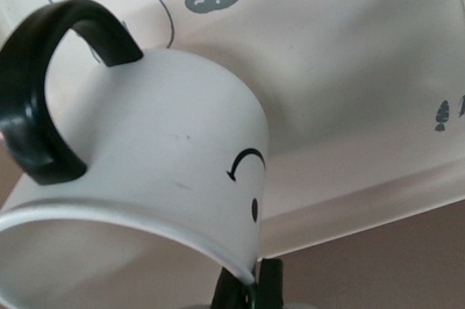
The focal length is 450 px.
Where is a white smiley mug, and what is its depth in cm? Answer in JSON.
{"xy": [127, 214], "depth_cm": 11.7}
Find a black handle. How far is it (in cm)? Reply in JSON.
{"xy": [18, 107], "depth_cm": 10.8}
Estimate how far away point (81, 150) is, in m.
0.130
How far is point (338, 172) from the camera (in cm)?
24.5
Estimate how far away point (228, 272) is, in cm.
14.8
